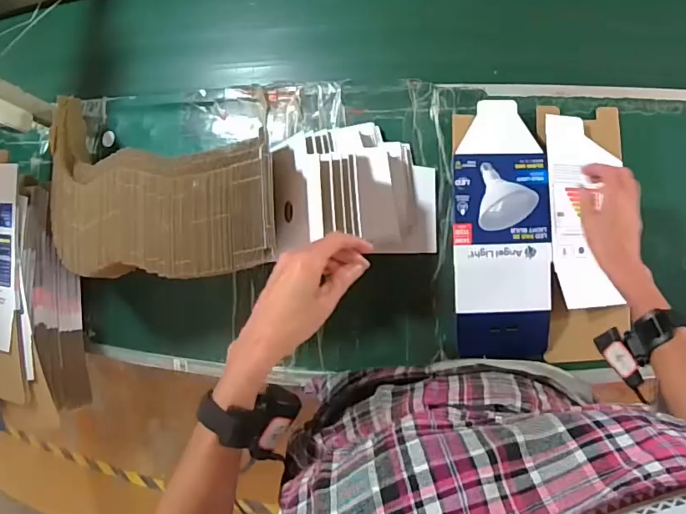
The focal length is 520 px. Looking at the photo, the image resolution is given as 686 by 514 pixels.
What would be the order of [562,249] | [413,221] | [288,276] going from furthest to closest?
[413,221], [562,249], [288,276]

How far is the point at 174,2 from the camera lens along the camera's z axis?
0.745 meters

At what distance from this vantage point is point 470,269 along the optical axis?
0.623 m

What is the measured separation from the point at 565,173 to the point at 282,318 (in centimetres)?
40.8

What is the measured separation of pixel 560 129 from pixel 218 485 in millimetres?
568

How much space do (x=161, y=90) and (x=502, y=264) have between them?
0.582 metres

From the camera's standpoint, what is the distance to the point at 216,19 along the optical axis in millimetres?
733

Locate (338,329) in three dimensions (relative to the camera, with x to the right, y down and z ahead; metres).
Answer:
(-0.008, 0.098, 0.698)

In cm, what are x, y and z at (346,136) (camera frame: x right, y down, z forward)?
(0.3, -15.3, 64.9)

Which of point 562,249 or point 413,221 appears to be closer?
point 562,249

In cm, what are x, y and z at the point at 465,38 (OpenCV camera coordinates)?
(16.3, -30.6, 65.8)

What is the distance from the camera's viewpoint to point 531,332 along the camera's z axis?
0.620 m

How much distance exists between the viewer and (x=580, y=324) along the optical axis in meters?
0.619

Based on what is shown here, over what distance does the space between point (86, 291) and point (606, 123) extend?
33.02 inches

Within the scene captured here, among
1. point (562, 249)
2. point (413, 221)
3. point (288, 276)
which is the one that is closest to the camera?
point (288, 276)

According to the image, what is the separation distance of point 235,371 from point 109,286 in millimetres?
486

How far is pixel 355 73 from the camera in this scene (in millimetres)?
700

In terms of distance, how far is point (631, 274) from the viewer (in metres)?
0.463

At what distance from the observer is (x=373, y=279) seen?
2.262 feet

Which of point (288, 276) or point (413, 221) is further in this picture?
point (413, 221)

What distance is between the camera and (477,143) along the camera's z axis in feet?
2.022

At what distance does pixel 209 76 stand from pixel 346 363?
46.5 cm
